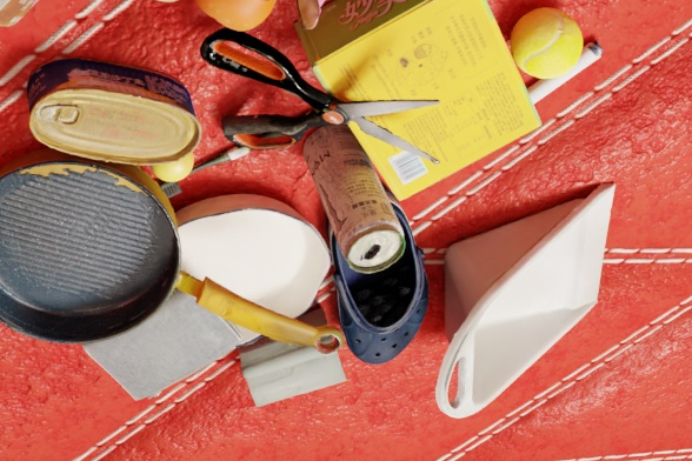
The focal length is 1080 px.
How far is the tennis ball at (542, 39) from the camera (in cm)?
99.5
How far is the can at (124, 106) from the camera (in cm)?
92.0
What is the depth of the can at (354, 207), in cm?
99.6
